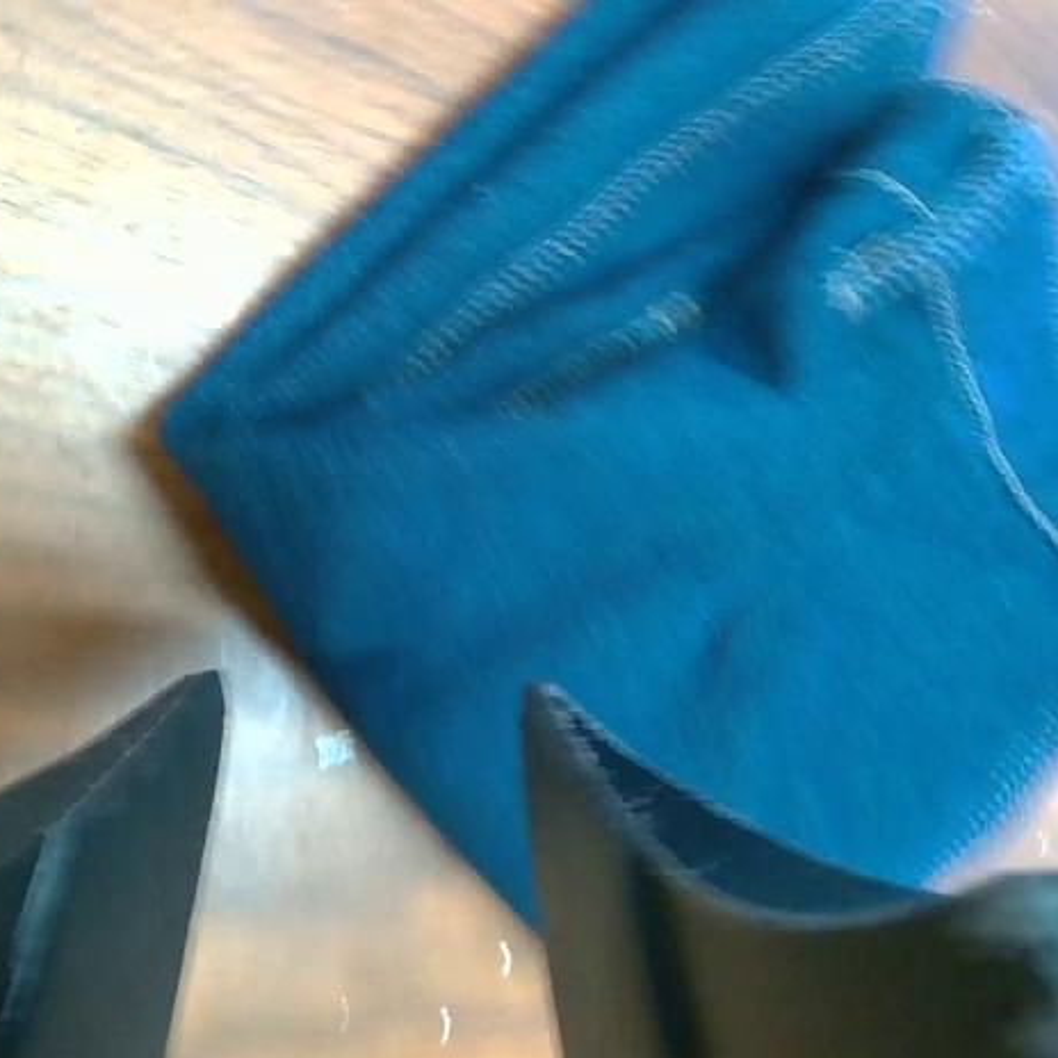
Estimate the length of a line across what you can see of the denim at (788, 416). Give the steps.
Real span ≈ 20.3 cm
Endpoints: (387, 771), (1056, 181)
Span in the image = sqrt((1056 - 387)^2 + (771 - 181)^2) = 892 px
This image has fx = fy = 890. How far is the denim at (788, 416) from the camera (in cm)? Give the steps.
Depth = focal length * real span / span in the image = 890 * 20.3 / 892 = 20.3 cm
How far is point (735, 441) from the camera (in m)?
0.203
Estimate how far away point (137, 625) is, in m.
0.169
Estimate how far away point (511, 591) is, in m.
0.185
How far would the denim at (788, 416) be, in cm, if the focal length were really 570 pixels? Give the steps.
Depth = focal length * real span / span in the image = 570 * 20.3 / 892 = 13.0 cm
